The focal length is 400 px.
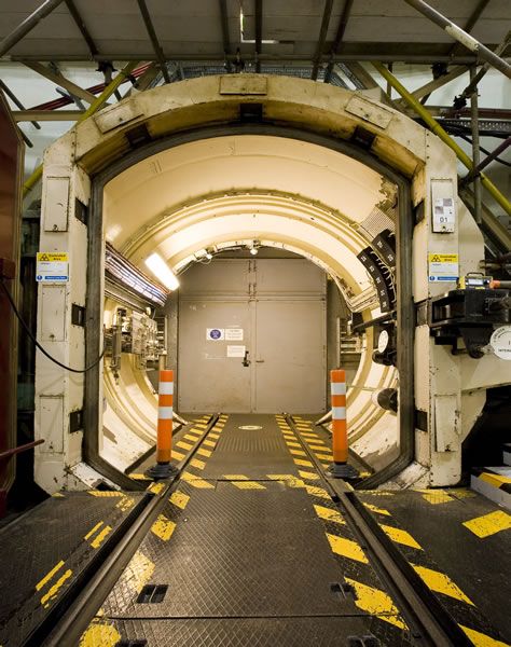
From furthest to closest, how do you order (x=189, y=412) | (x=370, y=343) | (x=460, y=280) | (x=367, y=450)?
1. (x=189, y=412)
2. (x=370, y=343)
3. (x=367, y=450)
4. (x=460, y=280)

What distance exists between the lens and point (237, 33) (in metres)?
3.98

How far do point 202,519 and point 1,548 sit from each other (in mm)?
1241

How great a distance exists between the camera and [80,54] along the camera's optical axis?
13.8 ft

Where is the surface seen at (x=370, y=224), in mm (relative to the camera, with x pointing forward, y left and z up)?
(4816, -1376, 1182)

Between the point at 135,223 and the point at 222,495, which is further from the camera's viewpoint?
the point at 135,223

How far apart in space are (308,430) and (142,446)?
290 centimetres

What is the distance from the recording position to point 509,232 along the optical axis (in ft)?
14.8

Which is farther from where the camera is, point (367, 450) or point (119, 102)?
point (367, 450)

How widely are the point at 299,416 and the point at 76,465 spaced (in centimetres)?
562

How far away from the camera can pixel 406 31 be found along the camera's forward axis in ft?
12.9

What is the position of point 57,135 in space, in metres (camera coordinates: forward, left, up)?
(5.93, 2.92, 2.78)

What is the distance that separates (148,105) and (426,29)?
2.79m

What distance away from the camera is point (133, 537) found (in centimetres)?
262

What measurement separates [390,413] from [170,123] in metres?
4.06

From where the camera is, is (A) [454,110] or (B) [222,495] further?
(A) [454,110]

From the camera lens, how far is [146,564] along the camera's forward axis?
2.31m

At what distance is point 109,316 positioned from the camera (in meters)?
5.61

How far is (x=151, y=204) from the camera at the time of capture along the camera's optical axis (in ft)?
16.6

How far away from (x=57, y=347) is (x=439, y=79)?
16.0 feet

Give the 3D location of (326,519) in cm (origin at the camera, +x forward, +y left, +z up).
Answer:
(289, -51, -141)

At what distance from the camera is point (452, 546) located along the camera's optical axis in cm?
245

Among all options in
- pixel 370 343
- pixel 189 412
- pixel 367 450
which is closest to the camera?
pixel 367 450
